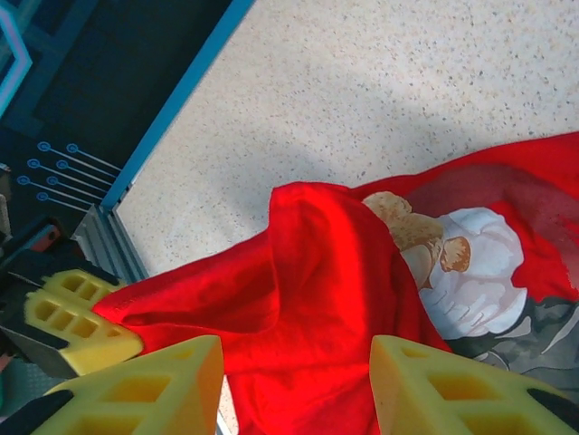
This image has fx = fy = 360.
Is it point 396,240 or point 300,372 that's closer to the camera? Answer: Point 300,372, it seems.
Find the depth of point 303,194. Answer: It's 20.7 cm away.
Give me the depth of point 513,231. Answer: 25.2 cm or so.
